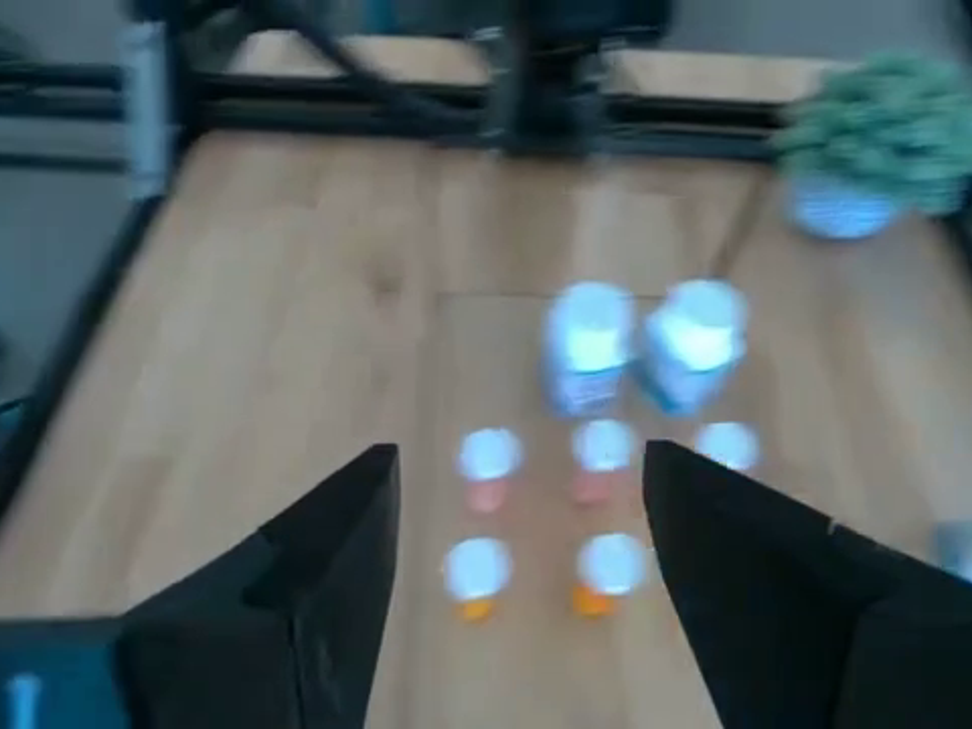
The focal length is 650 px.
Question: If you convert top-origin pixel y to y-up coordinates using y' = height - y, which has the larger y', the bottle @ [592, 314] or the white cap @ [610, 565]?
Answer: the bottle

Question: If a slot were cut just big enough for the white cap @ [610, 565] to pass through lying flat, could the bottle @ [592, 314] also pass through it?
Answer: no

